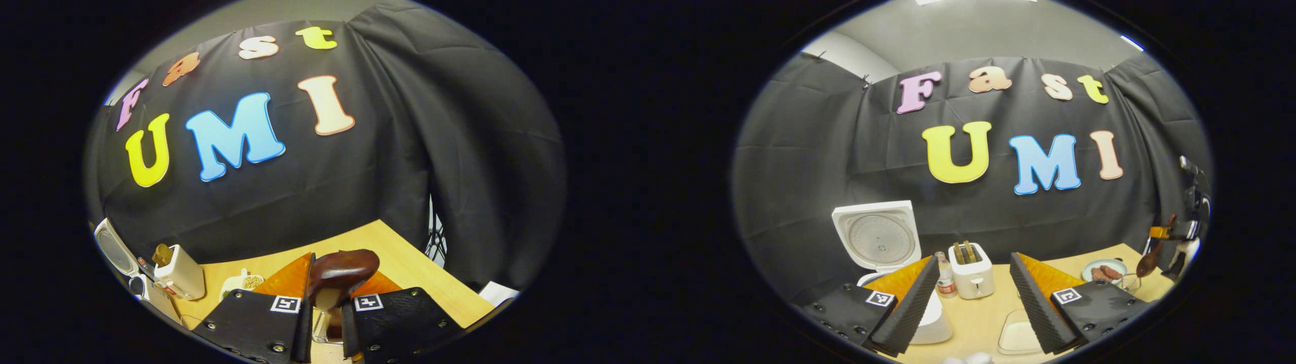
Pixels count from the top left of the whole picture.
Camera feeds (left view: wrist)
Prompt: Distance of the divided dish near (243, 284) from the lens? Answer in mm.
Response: about 355 mm

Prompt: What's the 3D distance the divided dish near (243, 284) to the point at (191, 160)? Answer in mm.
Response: about 522 mm

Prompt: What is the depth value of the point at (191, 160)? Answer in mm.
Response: about 453 mm

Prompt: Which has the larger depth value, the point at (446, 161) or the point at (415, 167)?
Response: the point at (415, 167)

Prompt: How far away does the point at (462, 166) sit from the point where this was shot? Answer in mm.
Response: about 431 mm

